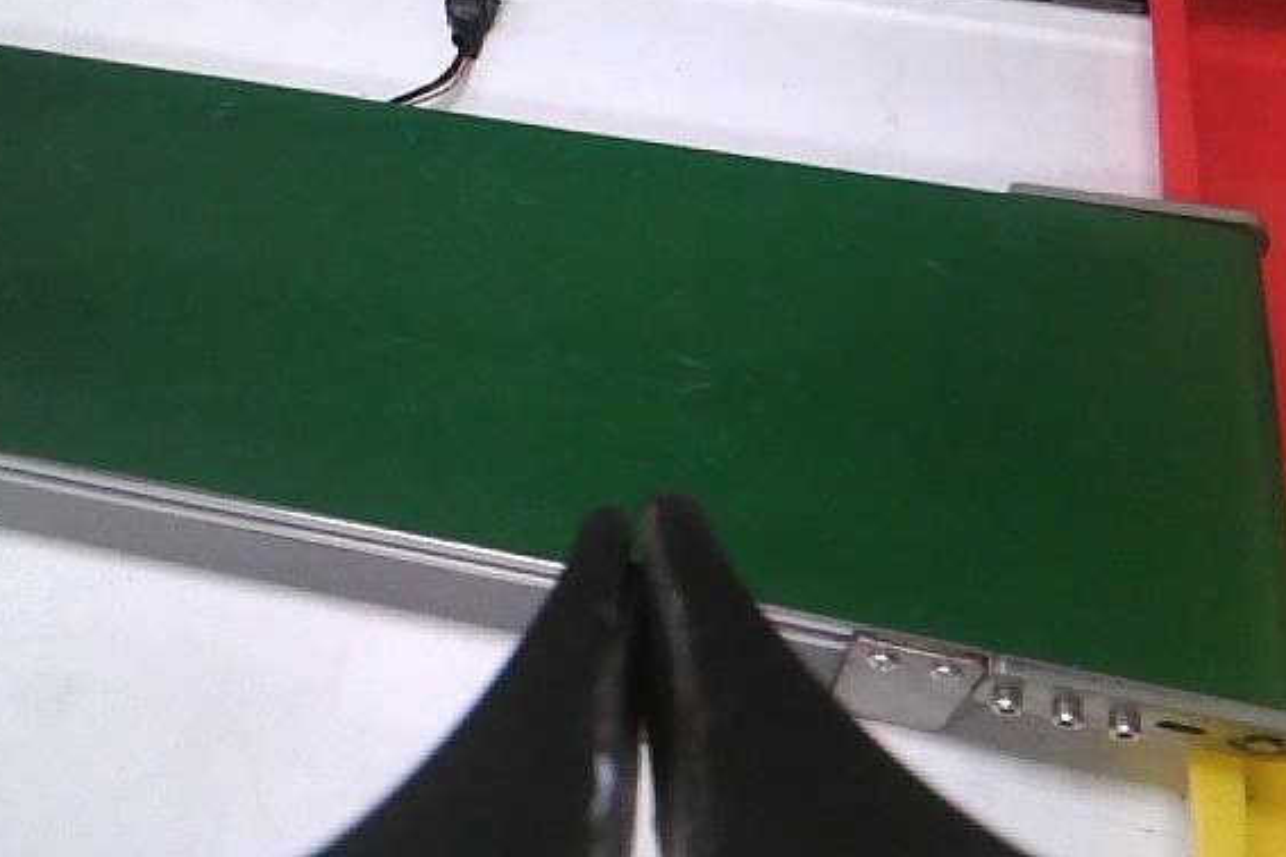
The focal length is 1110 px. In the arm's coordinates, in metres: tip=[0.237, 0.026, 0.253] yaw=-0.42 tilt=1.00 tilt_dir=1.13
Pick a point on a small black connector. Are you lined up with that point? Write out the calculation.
Small black connector: pixel (472, 1)
Going straight down, the gripper lands: below the image
Offset right in the image ≈ -0.069 m
Offset up in the image ≈ 0.354 m
Image right, in the arm's axes = (cos(yaw), sin(yaw)) = (cos(-0.42), sin(-0.42)) = (0.913, -0.408)
Image up, in the arm's axes = (-sin(yaw), cos(yaw)) = (0.408, 0.913)
Move = offset right × image right + offset up × image up = -0.069 × (0.913, -0.408) + 0.354 × (0.408, 0.913) = (0.081, 0.351) m
New position = tip + move = (0.237, 0.026) + (0.081, 0.351) = (0.318, 0.377) m
Distance to move = √(0.081² + 0.351²) = 0.360 m
Lined up (within 0.02 m)? 0.360 ≥ 0.02, so no
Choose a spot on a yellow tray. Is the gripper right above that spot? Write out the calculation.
Yellow tray: pixel (1255, 810)
Going straight down, the gripper lands: below the image
Offset right in the image ≈ 0.173 m
Offset up in the image ≈ 0.025 m
Image right, in the arm's axes = (cos(yaw), sin(yaw)) = (cos(-0.42), sin(-0.42)) = (0.913, -0.408)
Image up, in the arm's axes = (-sin(yaw), cos(yaw)) = (0.408, 0.913)
Move = offset right × image right + offset up × image up = 0.173 × (0.913, -0.408) + 0.025 × (0.408, 0.913) = (0.168, -0.048) m
New position = tip + move = (0.237, 0.026) + (0.168, -0.048) = (0.405, -0.022) m
Distance to move = √(0.168² + (-0.048)²) = 0.175 m
Lined up (within 0.02 m)? 0.175 ≥ 0.02, so no
